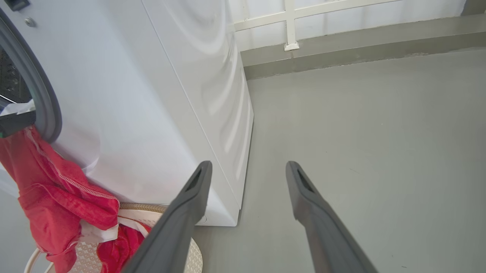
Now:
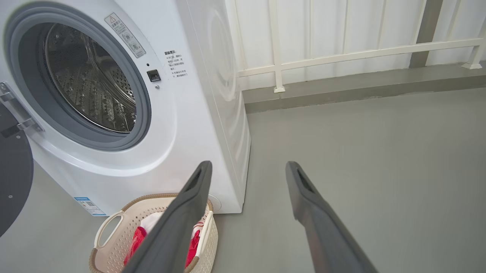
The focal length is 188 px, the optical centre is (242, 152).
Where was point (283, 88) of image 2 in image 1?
[296, 45]
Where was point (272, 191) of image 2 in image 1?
[280, 190]
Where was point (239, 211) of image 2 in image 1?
[232, 223]
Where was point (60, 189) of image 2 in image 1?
hidden
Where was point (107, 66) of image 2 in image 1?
hidden
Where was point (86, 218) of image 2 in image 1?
hidden
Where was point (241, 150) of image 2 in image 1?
[236, 133]
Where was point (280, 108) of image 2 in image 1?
[290, 72]
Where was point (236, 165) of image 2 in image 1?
[226, 161]
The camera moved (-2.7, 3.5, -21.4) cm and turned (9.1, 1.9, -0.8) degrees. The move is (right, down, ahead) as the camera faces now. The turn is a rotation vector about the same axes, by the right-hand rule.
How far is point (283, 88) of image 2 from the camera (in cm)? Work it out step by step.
In image 1: (296, 45)
Lens distortion: small
Without the rotation = (296, 45) rotated by (-9.1, -1.9, 0.8) degrees = (287, 83)
Parallax in y = 83 - 88 = -5 px, too small to triangulate
Estimated depth ≈ 126.2 cm
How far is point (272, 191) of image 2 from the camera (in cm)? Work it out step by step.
In image 1: (280, 190)
Lens distortion: small
Without the rotation = (280, 190) rotated by (-9.1, -1.9, 0.8) degrees = (274, 223)
Parallax in y = 223 - 191 = 32 px
Pixels from centre = 223 - 152 = 71 px
Depth = (focal length · move down - pixels from centre · move ahead) / parallax = (188 · 3.5 - 71 · (-21.4)) / 32 = (658 - (-1519.4)) / 32 = 2177.4 / 32 = 68.0 cm
